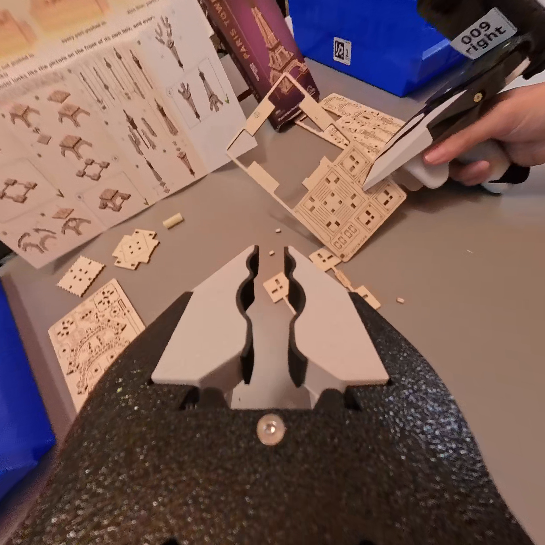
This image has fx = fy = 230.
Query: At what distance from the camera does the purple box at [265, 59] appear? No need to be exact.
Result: Depth: 32 cm.
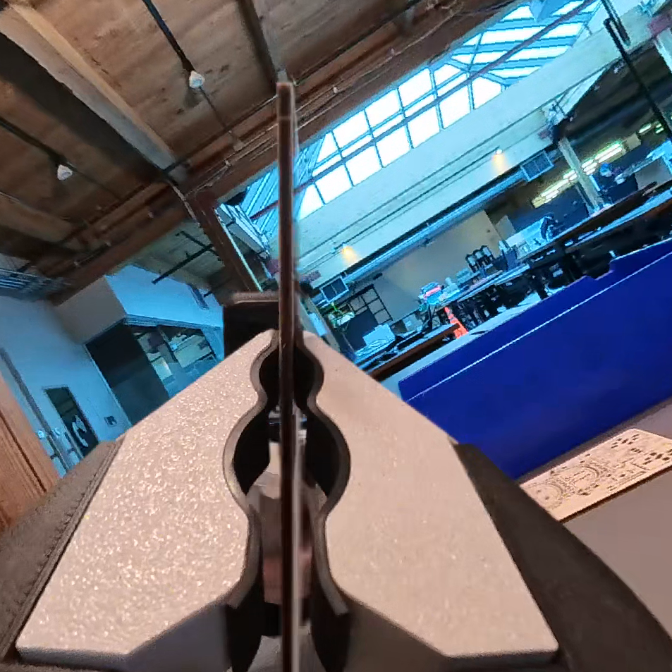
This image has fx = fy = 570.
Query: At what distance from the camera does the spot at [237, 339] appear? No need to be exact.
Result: Depth: 35 cm.
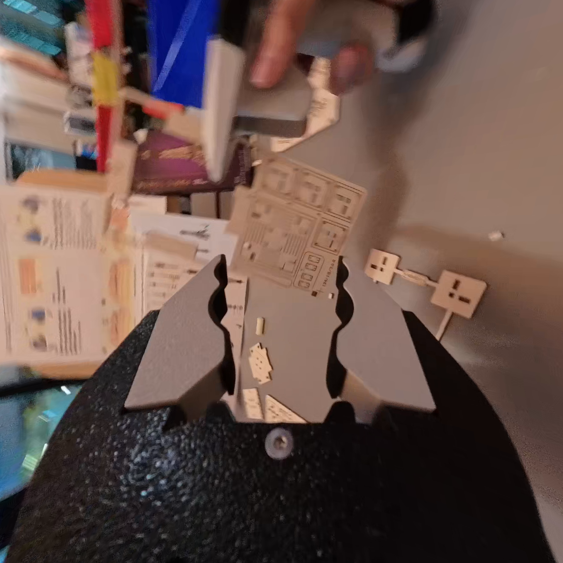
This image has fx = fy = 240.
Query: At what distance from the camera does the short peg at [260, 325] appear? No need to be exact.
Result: Depth: 35 cm.
